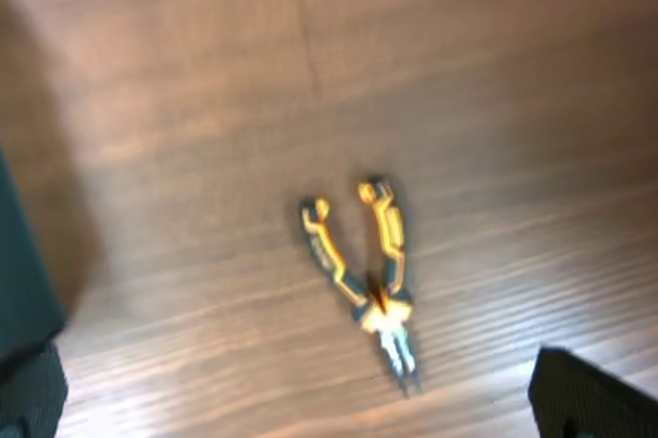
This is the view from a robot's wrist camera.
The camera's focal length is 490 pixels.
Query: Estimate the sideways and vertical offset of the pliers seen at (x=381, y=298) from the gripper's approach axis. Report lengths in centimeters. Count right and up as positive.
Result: (5.9, -14.9)
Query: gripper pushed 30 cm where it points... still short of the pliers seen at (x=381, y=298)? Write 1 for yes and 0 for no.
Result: 0
